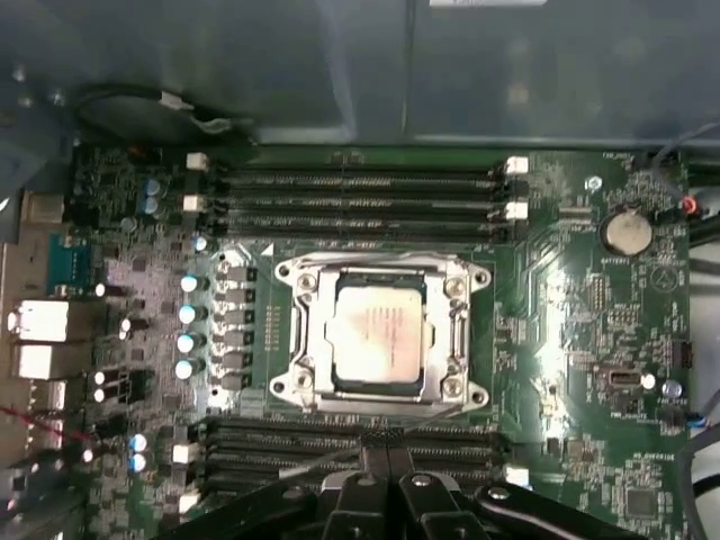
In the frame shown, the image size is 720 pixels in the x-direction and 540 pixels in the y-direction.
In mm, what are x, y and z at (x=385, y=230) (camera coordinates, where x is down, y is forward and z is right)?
(-21, 213, 13)

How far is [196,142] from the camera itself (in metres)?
0.223

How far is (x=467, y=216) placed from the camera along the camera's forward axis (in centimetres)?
21.0

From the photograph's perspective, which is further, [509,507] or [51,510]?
[51,510]

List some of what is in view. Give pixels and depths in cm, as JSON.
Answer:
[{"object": "motherboard", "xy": [561, 303], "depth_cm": 20.8}, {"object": "cpu", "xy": [381, 334], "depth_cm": 20.5}]

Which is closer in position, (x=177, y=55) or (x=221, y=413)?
(x=177, y=55)

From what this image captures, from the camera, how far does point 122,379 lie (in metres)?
0.210

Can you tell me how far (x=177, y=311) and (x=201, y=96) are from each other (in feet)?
0.337

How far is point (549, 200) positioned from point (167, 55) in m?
0.172

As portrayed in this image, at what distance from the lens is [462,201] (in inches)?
8.33

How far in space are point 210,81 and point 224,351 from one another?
0.397ft

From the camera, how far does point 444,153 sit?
0.704ft

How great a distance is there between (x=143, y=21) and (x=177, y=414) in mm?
169

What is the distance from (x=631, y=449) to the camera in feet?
0.662

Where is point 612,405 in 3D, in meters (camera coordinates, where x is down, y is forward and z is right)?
(0.060, 0.203, 0.117)

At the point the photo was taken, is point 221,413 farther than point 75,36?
Yes

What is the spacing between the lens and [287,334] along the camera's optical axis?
0.215 metres

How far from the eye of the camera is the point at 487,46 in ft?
0.444
